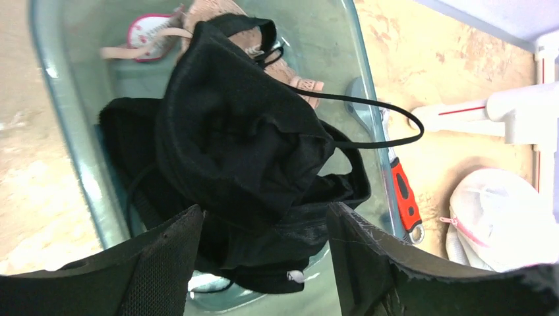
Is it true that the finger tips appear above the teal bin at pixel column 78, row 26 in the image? no
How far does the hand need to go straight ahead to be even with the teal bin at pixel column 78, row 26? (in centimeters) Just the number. 16.1
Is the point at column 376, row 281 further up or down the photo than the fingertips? down
